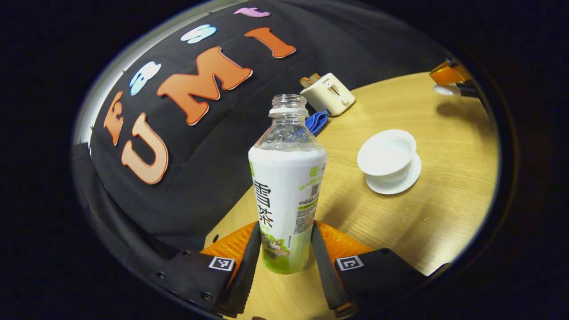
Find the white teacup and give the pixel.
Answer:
[386, 153]

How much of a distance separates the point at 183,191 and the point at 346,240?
0.695 meters

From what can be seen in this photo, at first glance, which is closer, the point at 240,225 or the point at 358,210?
the point at 358,210

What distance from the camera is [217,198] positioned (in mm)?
602

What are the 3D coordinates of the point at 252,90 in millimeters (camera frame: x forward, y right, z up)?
(563, -152, 384)

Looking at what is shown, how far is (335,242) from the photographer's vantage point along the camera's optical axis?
0.092m

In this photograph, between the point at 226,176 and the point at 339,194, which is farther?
the point at 226,176

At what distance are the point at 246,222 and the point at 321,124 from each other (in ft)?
1.566

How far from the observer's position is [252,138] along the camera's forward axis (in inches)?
24.40

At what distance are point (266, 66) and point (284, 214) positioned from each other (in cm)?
75.1

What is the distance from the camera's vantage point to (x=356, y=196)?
21.0 centimetres

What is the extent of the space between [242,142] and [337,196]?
1.621ft

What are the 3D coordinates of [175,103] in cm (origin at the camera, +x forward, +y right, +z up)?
(44.5, -49.9, 30.7)

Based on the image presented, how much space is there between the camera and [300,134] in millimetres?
90

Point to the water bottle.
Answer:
[286,191]

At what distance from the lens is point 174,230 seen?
0.519m

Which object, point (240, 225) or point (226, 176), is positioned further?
point (226, 176)

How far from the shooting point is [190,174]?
1.765 ft

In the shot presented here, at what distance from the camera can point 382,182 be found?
0.164 meters
